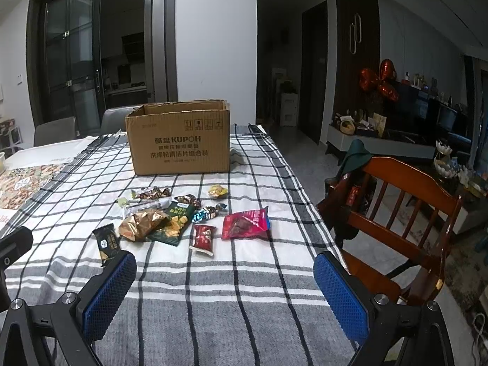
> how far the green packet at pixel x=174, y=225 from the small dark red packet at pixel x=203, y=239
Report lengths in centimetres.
6.1 centimetres
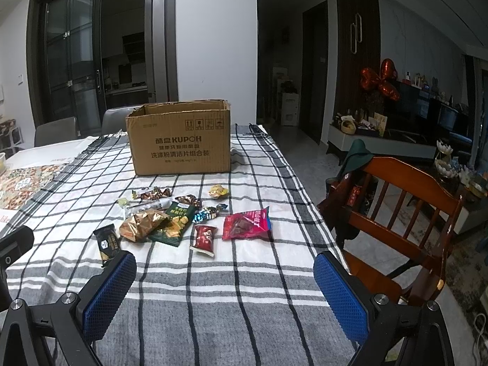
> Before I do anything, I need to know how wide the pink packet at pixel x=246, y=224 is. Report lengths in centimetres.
3.9 centimetres
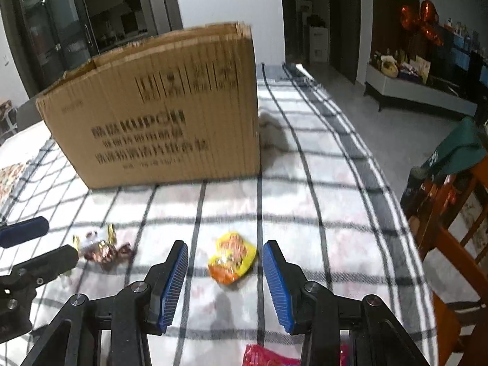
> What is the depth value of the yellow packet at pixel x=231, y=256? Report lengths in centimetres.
16.3 centimetres
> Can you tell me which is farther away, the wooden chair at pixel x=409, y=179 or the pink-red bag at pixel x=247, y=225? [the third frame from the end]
the wooden chair
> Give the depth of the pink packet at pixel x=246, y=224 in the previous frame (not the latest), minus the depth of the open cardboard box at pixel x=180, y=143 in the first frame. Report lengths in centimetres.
-14.1 centimetres
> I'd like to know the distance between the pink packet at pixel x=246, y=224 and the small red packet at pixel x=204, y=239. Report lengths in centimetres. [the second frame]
6.8 centimetres
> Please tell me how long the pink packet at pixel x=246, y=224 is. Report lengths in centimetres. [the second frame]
7.3 centimetres
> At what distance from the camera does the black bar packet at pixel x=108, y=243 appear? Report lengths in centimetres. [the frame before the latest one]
29.9 centimetres
